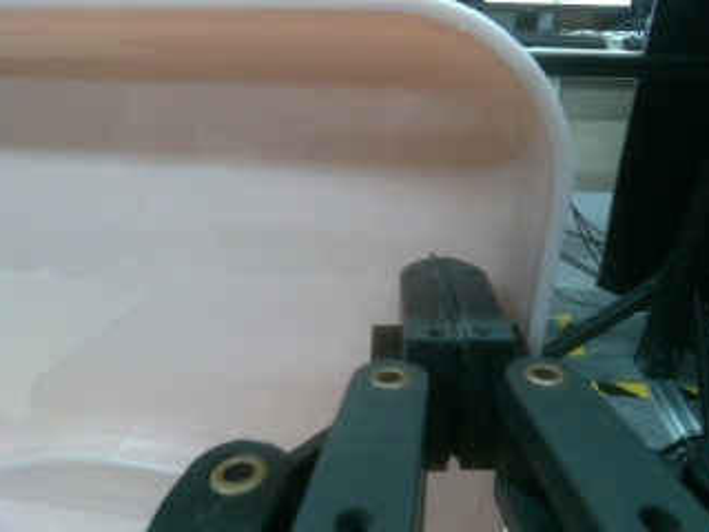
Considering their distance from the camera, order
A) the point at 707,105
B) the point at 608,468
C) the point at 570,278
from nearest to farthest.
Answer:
1. the point at 608,468
2. the point at 707,105
3. the point at 570,278

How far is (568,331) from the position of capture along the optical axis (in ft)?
3.857

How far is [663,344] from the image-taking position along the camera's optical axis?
109.7cm

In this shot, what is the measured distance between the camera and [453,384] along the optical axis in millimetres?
80

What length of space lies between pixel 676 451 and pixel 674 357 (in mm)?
243

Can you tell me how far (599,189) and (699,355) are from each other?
54.9 centimetres

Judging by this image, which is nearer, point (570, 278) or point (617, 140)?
point (617, 140)

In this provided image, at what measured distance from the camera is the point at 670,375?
113.1cm

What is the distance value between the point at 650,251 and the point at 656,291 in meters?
0.137

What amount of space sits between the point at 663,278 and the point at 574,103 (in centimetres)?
54.7

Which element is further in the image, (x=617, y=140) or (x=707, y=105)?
(x=617, y=140)

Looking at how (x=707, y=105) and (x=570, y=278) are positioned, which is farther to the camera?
(x=570, y=278)

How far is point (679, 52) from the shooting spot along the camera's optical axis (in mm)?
913

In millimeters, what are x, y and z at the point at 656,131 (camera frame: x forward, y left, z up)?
(1032, -686, 305)

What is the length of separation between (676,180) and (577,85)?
394 millimetres

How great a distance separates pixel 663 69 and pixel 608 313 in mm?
561

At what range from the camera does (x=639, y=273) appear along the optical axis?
3.895 ft

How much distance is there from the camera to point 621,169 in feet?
3.659

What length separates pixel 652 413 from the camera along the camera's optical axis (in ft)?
3.457

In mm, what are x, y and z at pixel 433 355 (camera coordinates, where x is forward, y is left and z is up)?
(80, -13, -15)

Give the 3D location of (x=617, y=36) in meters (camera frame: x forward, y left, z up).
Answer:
(1.359, -0.780, 0.683)

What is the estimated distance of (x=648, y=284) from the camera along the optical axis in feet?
3.527

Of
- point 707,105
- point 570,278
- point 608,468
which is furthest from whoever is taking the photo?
point 570,278
